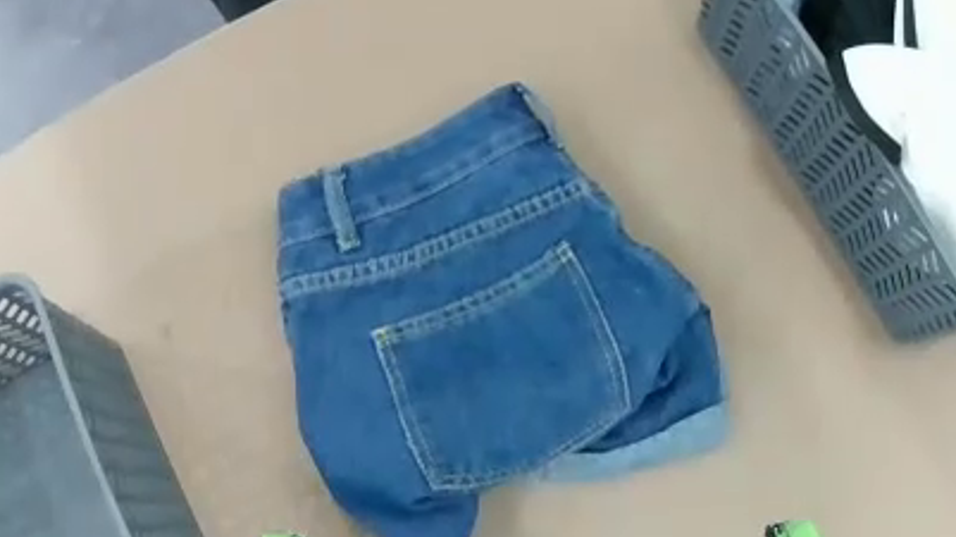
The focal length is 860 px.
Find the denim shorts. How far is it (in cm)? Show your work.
Position in the image: (485, 337)
Endpoints: (298, 416), (639, 245)
Apparent size = sqrt((639 - 298)**2 + (416 - 245)**2) = 381 px
Physical size ~ 22.5 cm
Depth = focal length * physical size / apparent size = 860 * 22.5 / 381 = 50.8 cm
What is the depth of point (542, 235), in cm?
52.3
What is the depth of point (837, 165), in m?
0.492
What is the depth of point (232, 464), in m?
0.516
